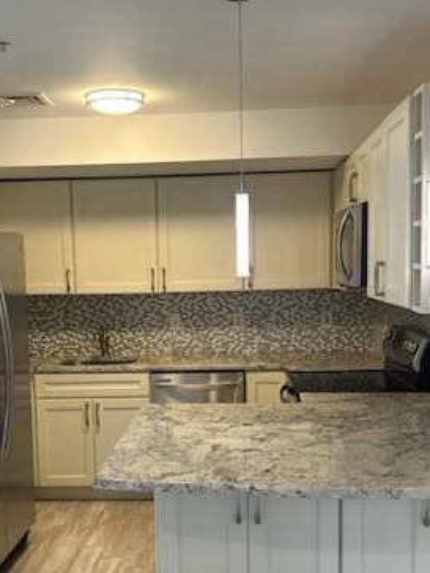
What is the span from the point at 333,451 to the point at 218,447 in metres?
0.40

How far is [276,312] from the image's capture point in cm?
509

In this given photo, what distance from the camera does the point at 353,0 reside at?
250cm

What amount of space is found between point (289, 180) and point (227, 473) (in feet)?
9.70

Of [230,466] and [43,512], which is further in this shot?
[43,512]

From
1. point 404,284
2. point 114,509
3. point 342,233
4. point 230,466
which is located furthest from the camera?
point 114,509

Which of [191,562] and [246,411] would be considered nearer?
[191,562]

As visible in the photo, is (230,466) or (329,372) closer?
(230,466)

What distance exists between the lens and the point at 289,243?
474cm

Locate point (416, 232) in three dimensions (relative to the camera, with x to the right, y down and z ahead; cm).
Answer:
(73, -19, 260)

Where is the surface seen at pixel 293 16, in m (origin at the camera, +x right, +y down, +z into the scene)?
(0.28, -0.98, 2.64)

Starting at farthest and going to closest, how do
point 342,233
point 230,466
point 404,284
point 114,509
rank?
point 114,509, point 342,233, point 404,284, point 230,466

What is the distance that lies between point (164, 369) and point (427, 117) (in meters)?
2.57

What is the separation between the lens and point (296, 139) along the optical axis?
13.6 feet

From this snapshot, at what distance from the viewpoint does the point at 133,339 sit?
201 inches

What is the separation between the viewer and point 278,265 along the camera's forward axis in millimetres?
4743

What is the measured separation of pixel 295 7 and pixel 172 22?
0.45 m

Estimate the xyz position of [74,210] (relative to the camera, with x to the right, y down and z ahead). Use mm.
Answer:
(-956, -515, 4725)

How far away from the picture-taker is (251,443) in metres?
2.49

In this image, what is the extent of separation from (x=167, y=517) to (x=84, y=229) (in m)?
2.81

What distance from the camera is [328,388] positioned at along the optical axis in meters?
3.94

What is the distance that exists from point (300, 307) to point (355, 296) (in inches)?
15.7

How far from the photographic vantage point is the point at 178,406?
10.3 feet
